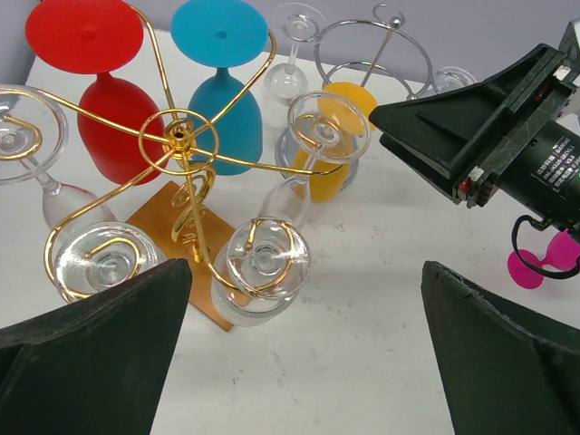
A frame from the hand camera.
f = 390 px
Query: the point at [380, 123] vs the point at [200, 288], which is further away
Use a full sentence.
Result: Of the point at [380, 123] and the point at [200, 288], the one farther from the camera is the point at [200, 288].
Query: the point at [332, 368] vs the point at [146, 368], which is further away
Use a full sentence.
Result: Of the point at [332, 368] and the point at [146, 368], the one farther from the camera is the point at [332, 368].
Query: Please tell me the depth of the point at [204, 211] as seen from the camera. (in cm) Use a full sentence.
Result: The point at [204, 211] is at a depth of 60.0 centimetres.
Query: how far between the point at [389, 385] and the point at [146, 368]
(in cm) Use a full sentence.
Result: distance from the point at [389, 385] to the point at [146, 368] is roughly 52.9 centimetres
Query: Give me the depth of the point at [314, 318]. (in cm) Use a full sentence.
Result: The point at [314, 318] sits 58.5 centimetres from the camera.
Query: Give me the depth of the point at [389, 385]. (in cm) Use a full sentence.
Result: In this image, the depth of the point at [389, 385] is roughly 56.4 centimetres.
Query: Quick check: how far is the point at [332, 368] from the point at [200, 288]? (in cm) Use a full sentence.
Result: Between the point at [332, 368] and the point at [200, 288], the distance is 22.0 centimetres.
